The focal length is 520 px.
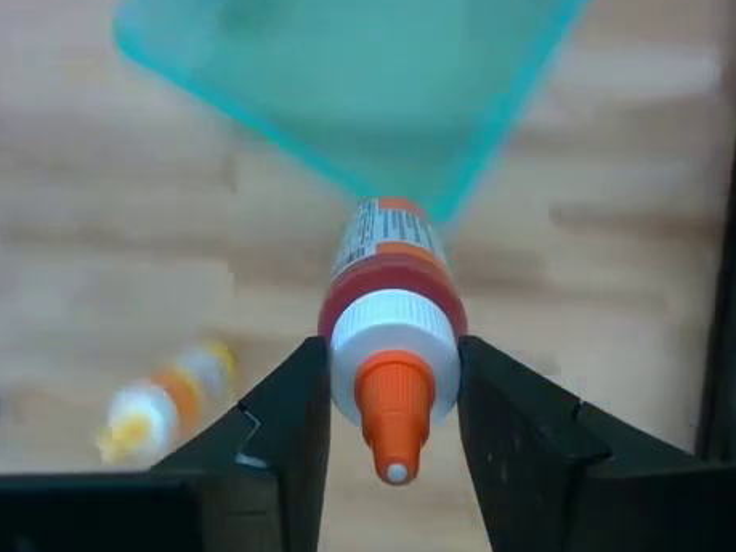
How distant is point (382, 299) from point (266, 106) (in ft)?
0.77

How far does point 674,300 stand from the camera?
0.30 metres

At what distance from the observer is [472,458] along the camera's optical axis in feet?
0.33

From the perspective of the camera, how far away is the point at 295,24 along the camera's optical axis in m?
0.30

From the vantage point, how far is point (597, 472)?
0.06 metres

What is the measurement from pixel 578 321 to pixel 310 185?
176 mm

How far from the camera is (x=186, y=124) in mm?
309

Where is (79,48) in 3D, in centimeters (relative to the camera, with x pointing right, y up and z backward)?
(-17.4, 13.7, -30.8)

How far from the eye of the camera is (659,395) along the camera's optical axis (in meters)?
0.31

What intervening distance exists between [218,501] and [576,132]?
0.30 meters

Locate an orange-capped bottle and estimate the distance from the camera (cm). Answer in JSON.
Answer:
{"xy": [392, 318], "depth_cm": 10.0}

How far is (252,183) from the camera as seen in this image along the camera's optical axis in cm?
31.1

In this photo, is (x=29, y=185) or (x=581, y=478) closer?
(x=581, y=478)

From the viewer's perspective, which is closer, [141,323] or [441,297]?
[441,297]

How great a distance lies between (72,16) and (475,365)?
1.098 ft

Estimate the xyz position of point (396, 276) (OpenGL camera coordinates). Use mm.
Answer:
(6, 0, -113)

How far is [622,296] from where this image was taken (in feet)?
1.00

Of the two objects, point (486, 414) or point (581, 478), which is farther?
point (486, 414)
